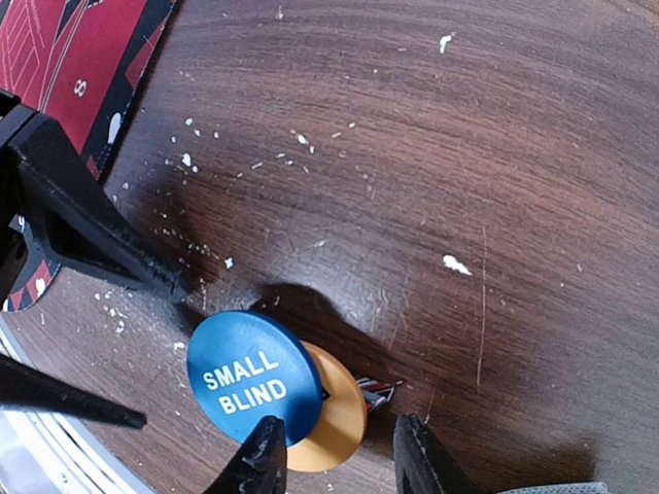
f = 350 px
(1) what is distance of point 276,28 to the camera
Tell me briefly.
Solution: The camera is 0.111 meters from point 276,28.
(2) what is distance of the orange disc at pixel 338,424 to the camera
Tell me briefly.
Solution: The camera is 0.094 meters from the orange disc at pixel 338,424.
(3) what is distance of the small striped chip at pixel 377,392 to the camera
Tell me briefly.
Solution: The camera is 0.103 meters from the small striped chip at pixel 377,392.
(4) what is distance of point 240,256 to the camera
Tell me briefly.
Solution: The camera is 0.119 meters from point 240,256.
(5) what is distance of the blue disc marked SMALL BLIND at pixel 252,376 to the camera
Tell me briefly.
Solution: The camera is 0.099 meters from the blue disc marked SMALL BLIND at pixel 252,376.
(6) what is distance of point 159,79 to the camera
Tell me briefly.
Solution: The camera is 0.130 meters from point 159,79.
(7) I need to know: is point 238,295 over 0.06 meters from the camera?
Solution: Yep
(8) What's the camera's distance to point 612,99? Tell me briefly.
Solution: It's 0.077 meters away.
